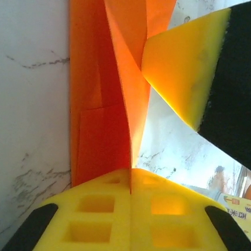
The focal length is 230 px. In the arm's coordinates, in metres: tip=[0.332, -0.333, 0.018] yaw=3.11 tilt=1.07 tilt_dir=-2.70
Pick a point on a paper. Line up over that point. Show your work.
Paper: pixel (111, 75)
Going straight down, the gripper lands at: (112, 176)
Error right in the picture: about -0.005 m
Error up in the picture: about 0.043 m
Picture right, in the arm's axes = (cos(yaw), sin(yaw)) = (cos(3.11), sin(3.11)) = (-1.000, 0.032)
Picture up, in the arm's axes = (-sin(yaw), cos(yaw)) = (-0.032, -1.000)
Move = error right * picture right + error up * picture up = -0.005 * (-1.000, 0.032) + 0.043 * (-0.032, -1.000) = (0.004, -0.043) m
Goal = tip + move = (0.332, -0.333) + (0.004, -0.043) = (0.336, -0.376) m
Length of the move = sqrt(0.004^2 + (-0.043)^2) = 0.043 m
Already lined up (within 0.02 m)? 0.043 >= 0.02, so no
